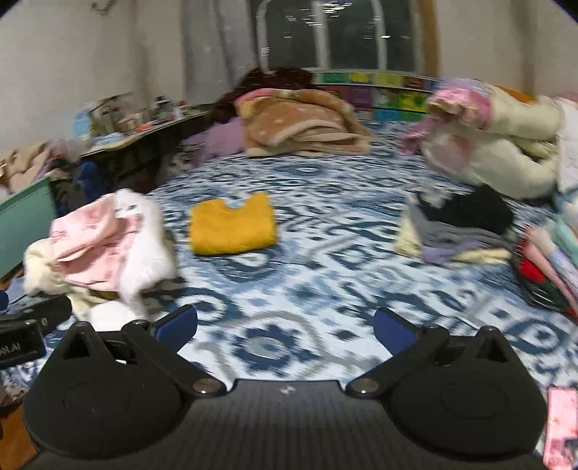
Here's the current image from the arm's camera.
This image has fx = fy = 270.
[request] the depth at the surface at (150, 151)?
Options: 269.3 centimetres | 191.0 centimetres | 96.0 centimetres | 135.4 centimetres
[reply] 191.0 centimetres
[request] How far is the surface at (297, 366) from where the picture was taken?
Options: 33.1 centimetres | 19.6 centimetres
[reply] 33.1 centimetres
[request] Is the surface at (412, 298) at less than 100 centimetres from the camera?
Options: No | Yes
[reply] Yes
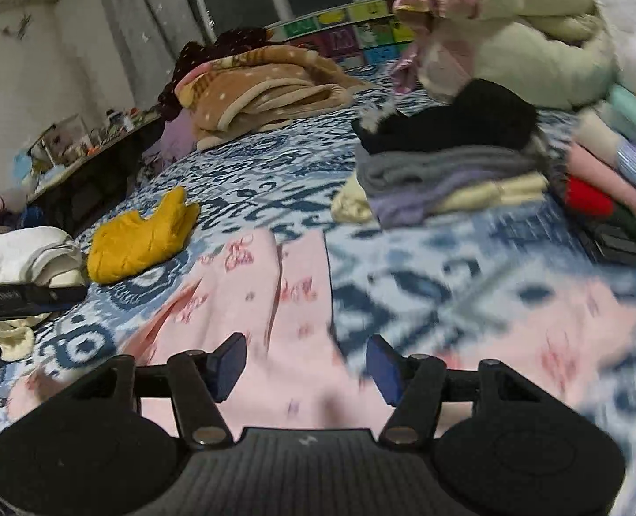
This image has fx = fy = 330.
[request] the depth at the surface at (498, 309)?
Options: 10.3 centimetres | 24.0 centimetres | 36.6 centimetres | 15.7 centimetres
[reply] 24.0 centimetres
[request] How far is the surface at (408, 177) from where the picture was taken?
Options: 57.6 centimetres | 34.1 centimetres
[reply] 34.1 centimetres
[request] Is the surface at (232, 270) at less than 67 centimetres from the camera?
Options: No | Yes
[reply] Yes
